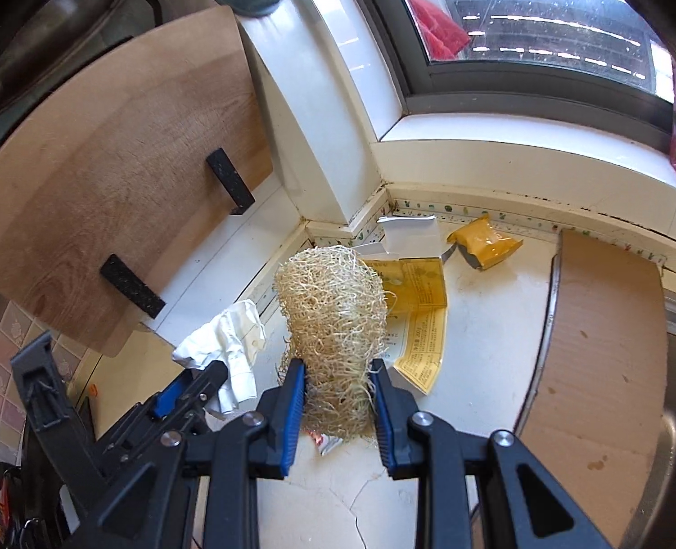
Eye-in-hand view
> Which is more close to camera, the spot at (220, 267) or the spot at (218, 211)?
That would be the spot at (218, 211).
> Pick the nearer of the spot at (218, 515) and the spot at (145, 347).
Going with the spot at (218, 515).
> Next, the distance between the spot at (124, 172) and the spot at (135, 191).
Looks like 2.2 cm.
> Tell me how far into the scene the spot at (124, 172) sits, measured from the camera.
16.1 cm from the camera.
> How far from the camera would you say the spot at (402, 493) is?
Close to 17.0 cm.
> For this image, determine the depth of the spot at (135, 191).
I'd estimate 17.9 cm.
